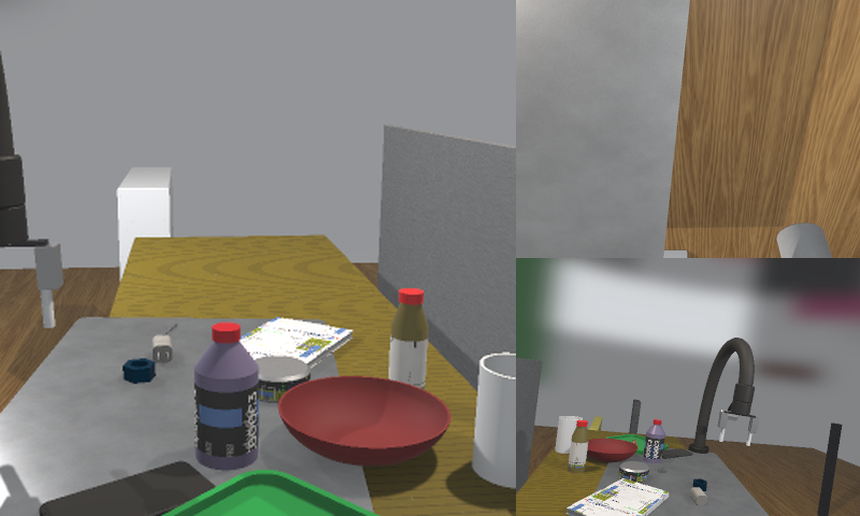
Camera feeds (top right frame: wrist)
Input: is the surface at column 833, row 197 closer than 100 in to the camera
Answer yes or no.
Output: yes
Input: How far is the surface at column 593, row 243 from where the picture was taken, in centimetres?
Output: around 33 cm
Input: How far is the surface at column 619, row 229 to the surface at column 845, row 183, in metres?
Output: around 1.53 m
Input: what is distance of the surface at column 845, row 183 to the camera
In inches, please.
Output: around 67 in
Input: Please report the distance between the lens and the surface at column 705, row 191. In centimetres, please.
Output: around 172 cm
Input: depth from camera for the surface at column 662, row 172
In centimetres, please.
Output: around 27 cm
